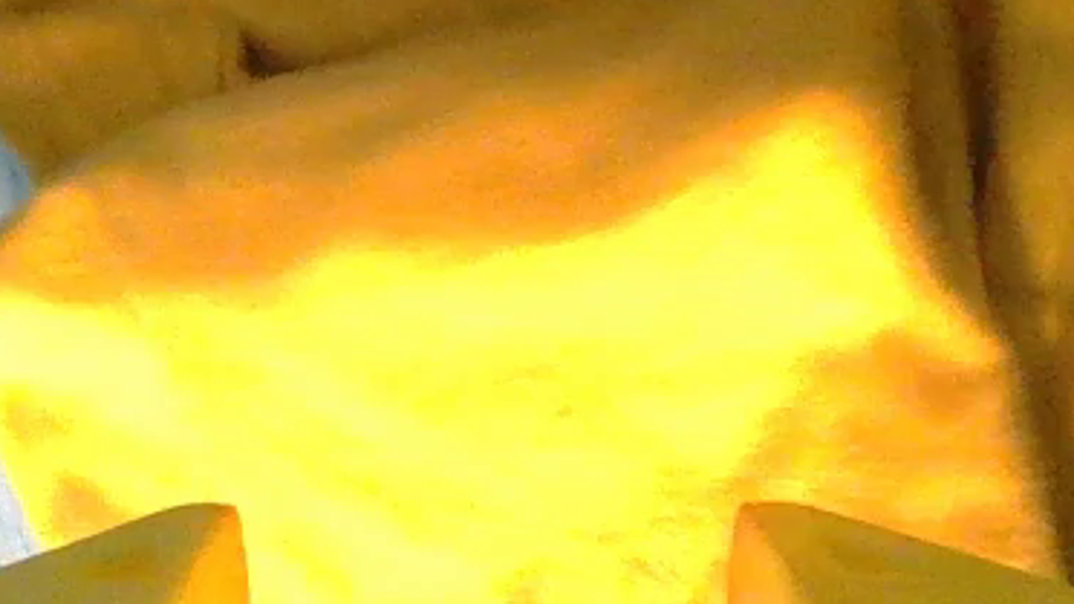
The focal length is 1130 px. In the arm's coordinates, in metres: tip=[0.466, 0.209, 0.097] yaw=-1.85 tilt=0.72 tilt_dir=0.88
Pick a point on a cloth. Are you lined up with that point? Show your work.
Cloth: pixel (492, 553)
Spot straight below the gripper: (749, 377)
Gap right in the picture ≈ -0.041 m
Gap up in the picture ≈ -0.040 m
Picture right, in the arm's axes = (cos(yaw), sin(yaw)) = (cos(-1.85), sin(-1.85)) = (-0.276, -0.961)
Picture up, in the arm's axes = (-sin(yaw), cos(yaw)) = (0.961, -0.276)
Move = gap right × picture right + gap up × picture up = -0.041 × (-0.276, -0.961) + (-0.040) × (0.961, -0.276) = (-0.027, 0.050) m
Target = tip + move = (0.466, 0.209) + (-0.027, 0.050) = (0.439, 0.259) m
Length of the move = √((-0.027)² + 0.050²) = 0.057 m
Lined up (within 0.02 m)? 0.057 ≥ 0.02, so no
